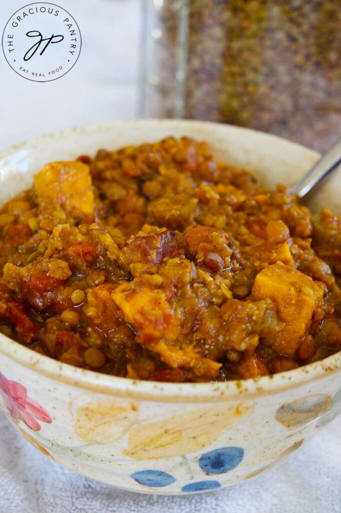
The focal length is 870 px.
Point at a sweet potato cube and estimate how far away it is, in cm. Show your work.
Location: (289, 302)
Opposite edges: (279, 262), (294, 355)
Size in pixels = √((294 − 279)² + (355 − 262)²) = 94 px
Real size ≈ 3.2 cm
Distance = focal length × real size ÷ size in pixels = 870 × 3.2 ÷ 94 = 29.6 cm
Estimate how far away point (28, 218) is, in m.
0.339
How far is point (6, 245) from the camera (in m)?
0.334
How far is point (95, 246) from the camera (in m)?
0.306
